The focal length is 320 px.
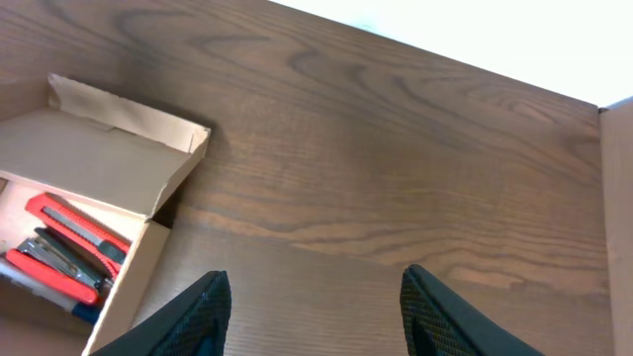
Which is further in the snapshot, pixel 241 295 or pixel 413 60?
pixel 413 60

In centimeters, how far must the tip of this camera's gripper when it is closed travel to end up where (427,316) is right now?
3.4

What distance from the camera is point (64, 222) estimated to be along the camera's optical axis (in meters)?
0.358

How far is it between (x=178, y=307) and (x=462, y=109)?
537mm

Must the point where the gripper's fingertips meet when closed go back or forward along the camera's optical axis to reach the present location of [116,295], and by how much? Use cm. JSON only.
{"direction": "forward", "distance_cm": 18.1}

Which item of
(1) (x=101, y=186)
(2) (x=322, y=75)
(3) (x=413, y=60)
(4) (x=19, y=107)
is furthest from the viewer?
(3) (x=413, y=60)

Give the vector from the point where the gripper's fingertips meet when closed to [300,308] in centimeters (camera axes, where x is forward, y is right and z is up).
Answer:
(30.1, -1.6, -12.7)

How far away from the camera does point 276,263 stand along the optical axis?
1.319 ft

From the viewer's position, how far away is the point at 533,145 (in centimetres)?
52.7

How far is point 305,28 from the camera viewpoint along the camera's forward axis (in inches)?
19.25

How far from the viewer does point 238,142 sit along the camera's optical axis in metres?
0.428

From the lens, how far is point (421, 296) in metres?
0.077

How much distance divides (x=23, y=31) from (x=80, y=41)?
6.5 cm

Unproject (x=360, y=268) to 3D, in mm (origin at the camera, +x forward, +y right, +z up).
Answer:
(421, 62, -121)

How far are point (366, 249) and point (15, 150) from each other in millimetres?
396

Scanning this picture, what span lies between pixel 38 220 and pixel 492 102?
653 millimetres

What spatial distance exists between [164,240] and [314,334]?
212 millimetres

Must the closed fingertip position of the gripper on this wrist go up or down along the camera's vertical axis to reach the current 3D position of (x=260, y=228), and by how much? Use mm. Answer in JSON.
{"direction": "down", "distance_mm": 32}

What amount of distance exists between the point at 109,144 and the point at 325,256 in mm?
290

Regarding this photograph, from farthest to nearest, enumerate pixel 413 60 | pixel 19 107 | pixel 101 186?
pixel 413 60 → pixel 19 107 → pixel 101 186

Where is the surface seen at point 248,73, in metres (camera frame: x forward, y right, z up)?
(0.454, -0.092, 0.146)

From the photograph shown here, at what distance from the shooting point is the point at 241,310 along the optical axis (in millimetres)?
382

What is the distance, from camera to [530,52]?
49.2 cm

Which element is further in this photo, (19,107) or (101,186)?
(19,107)

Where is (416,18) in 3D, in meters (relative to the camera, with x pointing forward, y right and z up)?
(0.468, 0.152, 0.232)

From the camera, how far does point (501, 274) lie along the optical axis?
18.16 inches

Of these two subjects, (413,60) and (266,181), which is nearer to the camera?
(266,181)
